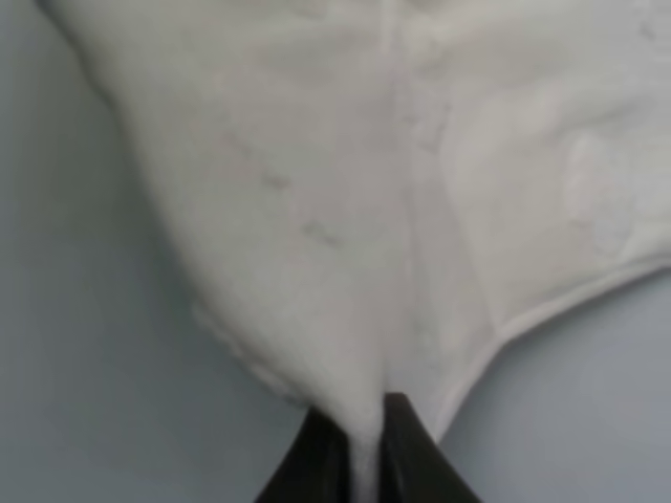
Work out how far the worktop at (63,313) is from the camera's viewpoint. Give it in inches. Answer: 7.9 inches.
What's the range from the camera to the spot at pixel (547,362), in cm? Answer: 20.1 centimetres.
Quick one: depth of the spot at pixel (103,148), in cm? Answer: 19.2 centimetres.
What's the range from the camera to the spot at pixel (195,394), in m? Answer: 0.204 metres.
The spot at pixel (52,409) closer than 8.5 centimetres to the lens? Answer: No.
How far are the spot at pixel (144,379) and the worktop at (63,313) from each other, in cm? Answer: 3.3 centimetres.
